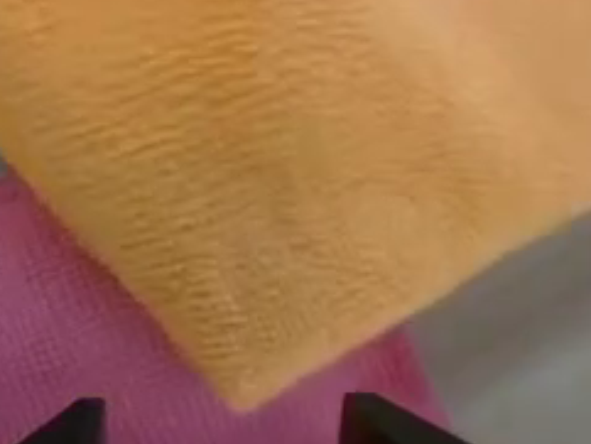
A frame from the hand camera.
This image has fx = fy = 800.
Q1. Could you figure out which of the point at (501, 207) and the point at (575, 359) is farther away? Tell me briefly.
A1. The point at (575, 359), I'd say.

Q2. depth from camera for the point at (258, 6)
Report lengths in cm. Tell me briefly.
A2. Approximately 12.5 cm.

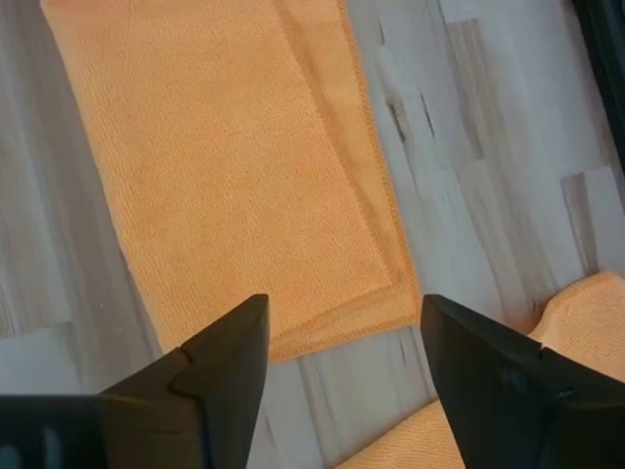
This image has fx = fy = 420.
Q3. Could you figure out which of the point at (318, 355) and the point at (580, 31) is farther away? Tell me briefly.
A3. The point at (580, 31), I'd say.

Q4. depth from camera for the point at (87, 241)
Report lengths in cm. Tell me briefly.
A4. Approximately 23.2 cm.

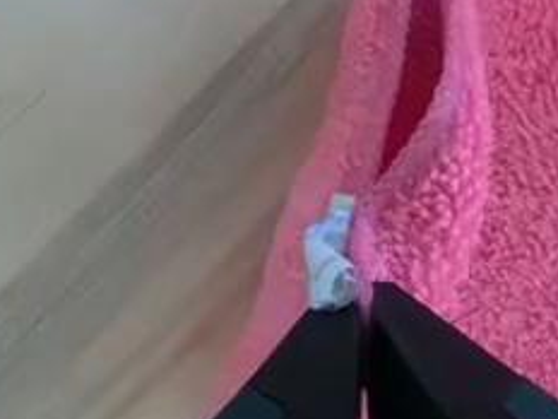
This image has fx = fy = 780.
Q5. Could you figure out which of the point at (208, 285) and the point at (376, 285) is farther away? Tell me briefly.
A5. The point at (208, 285), I'd say.

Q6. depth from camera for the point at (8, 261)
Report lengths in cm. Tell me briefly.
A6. Approximately 15.9 cm.

